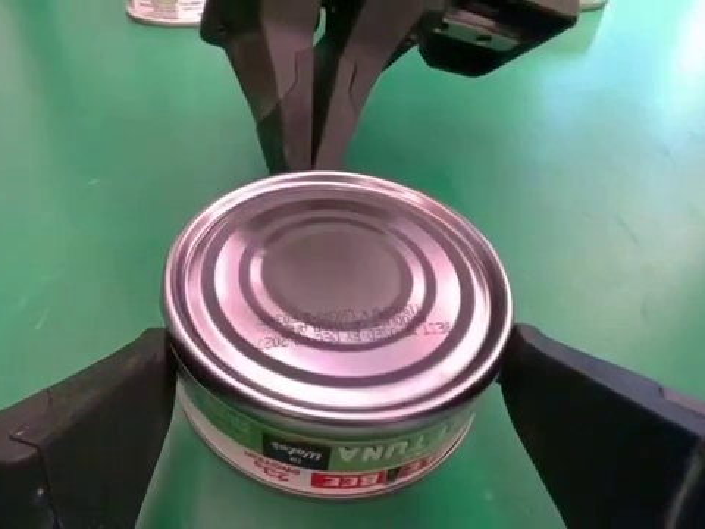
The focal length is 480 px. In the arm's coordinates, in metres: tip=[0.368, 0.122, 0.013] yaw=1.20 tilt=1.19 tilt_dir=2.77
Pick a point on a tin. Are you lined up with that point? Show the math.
Tin: pixel (335, 341)
Where the gripper would land, going straight down: (341, 346)
Error right in the image ≈ -0.003 m
Error up in the image ≈ -0.009 m
Image right, in the arm's axes = (cos(yaw), sin(yaw)) = (cos(1.20), sin(1.20)) = (0.362, 0.932)
Image up, in the arm's axes = (-sin(yaw), cos(yaw)) = (-0.932, 0.362)
Move = error right * image right + error up * image up = -0.003 * (0.362, 0.932) + (-0.009) * (-0.932, 0.362) = (0.007, -0.006) m
Goal = tip + move = (0.368, 0.122) + (0.007, -0.006) = (0.375, 0.116) m
Length of the move = sqrt(0.007^2 + (-0.006)^2) = 0.009 m
Lined up (within 0.02 m)? 0.009 < 0.02, so yes
